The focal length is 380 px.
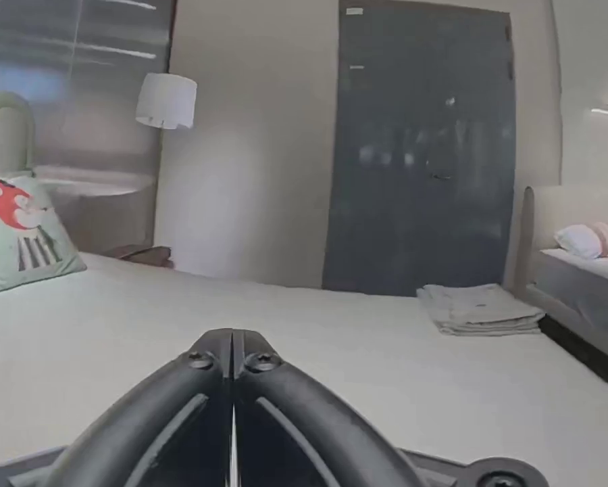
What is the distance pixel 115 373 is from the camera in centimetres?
61.0

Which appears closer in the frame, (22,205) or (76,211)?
(22,205)

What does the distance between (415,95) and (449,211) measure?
2.939ft

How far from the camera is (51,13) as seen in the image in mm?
1369

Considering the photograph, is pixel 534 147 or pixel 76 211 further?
pixel 534 147

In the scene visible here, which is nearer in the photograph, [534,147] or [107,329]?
[107,329]

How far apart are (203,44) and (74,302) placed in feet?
8.40

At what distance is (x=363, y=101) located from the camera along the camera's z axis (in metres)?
2.71

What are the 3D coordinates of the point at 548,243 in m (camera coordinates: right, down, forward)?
(1.791, 0.077, 2.497)

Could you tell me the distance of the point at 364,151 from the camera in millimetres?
2758

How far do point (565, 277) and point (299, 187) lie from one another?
77.60 inches

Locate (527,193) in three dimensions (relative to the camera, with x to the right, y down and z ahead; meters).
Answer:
(1.721, -0.298, 2.637)

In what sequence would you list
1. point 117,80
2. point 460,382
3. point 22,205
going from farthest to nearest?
1. point 117,80
2. point 22,205
3. point 460,382

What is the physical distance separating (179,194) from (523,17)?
10.530ft

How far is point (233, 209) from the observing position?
288.2 cm

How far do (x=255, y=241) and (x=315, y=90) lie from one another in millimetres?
1235

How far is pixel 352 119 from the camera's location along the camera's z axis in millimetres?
2731

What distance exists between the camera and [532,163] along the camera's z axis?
266.9 centimetres

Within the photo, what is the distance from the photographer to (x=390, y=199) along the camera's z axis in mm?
2796

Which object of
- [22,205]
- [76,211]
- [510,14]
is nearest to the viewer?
[22,205]

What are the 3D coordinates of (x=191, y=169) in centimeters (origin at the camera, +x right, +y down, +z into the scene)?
(-87.6, -56.7, 286.2)

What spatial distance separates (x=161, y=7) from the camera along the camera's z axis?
97.54 inches

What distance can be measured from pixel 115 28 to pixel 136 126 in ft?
2.33
